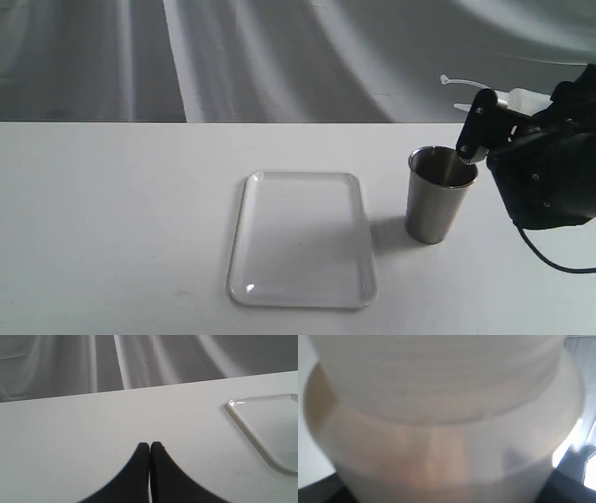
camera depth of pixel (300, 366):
22.6 centimeters
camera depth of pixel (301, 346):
22.5 centimeters
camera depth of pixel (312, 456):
25.5 centimeters
